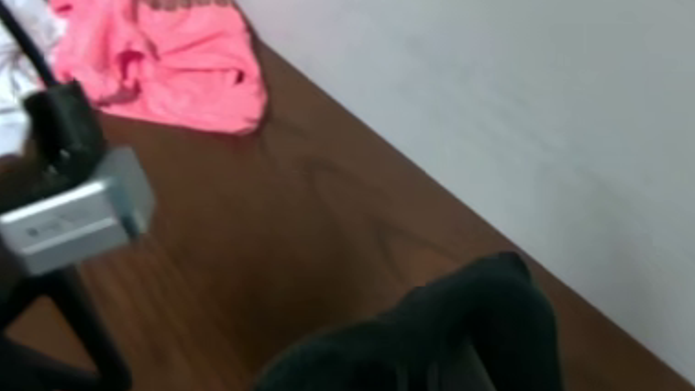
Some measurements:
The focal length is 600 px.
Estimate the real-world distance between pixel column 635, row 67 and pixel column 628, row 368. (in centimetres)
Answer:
31.4 centimetres
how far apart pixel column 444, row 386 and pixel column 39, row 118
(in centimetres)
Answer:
20.2 centimetres
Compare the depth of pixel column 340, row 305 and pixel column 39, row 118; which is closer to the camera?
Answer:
Pixel column 39, row 118
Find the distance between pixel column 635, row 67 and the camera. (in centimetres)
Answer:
46.1 centimetres
